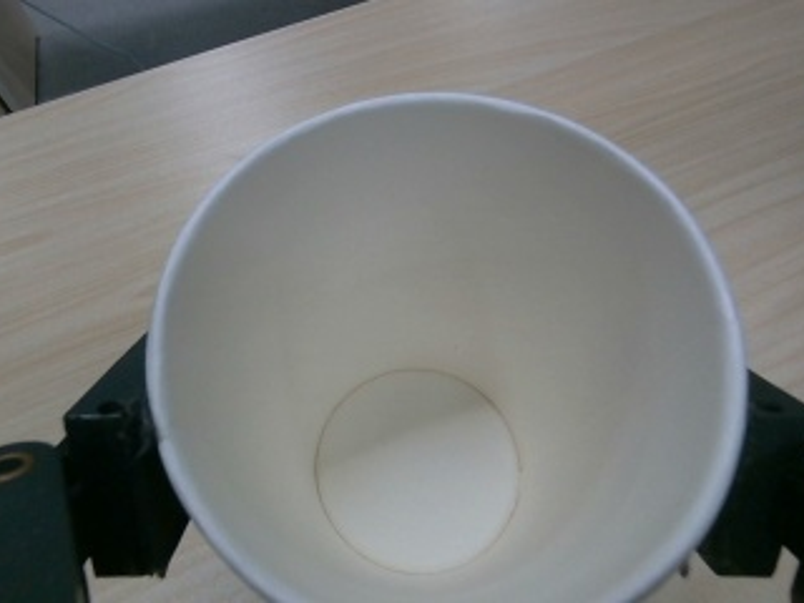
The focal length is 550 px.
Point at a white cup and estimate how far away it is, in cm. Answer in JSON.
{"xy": [448, 363], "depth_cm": 15.4}
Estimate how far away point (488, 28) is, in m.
0.296
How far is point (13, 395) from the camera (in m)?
0.199
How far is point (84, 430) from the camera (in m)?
0.067
